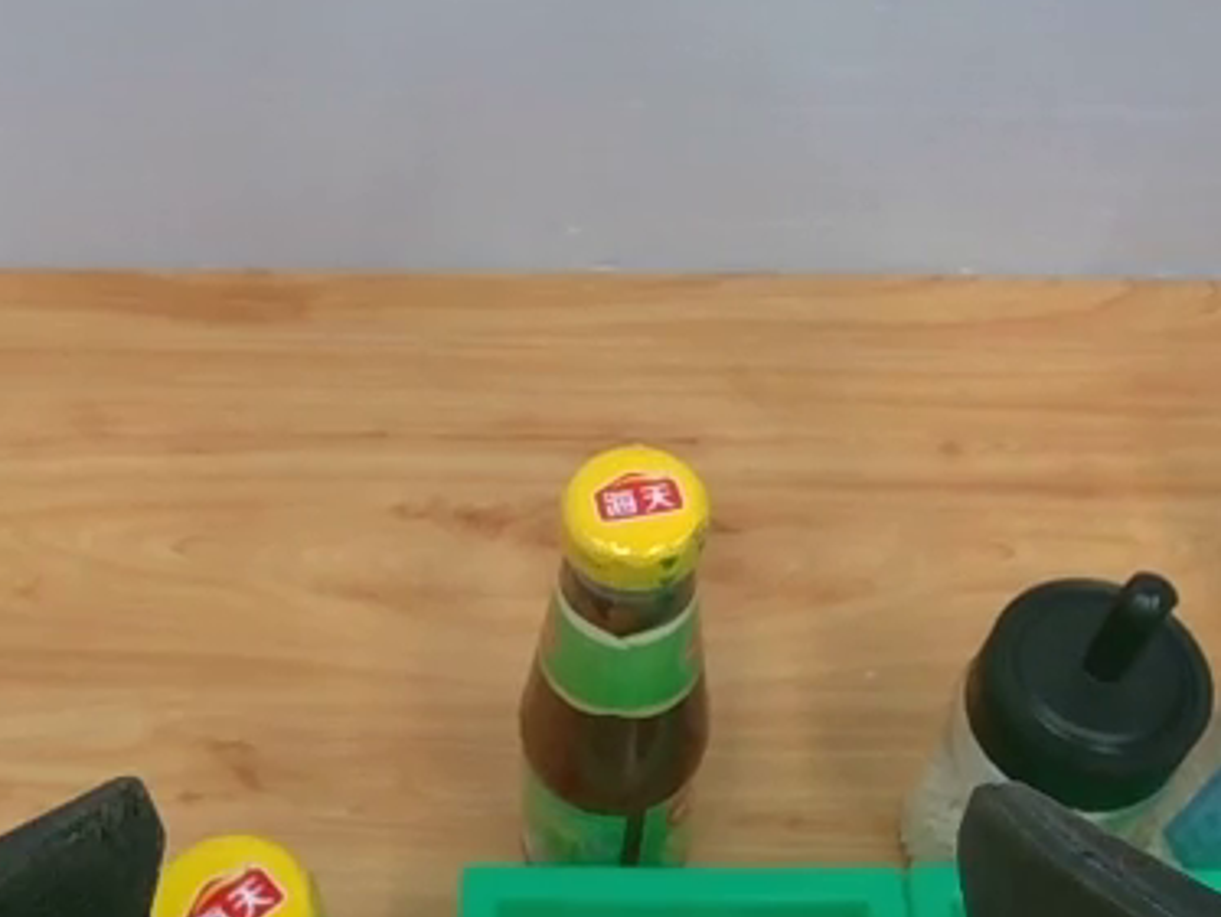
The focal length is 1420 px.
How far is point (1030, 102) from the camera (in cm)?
54.5
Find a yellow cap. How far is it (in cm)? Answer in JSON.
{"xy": [634, 500], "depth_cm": 30.9}
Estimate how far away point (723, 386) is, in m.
0.581
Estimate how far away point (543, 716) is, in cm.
36.8
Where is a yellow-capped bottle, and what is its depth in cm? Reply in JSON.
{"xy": [618, 686], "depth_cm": 34.2}
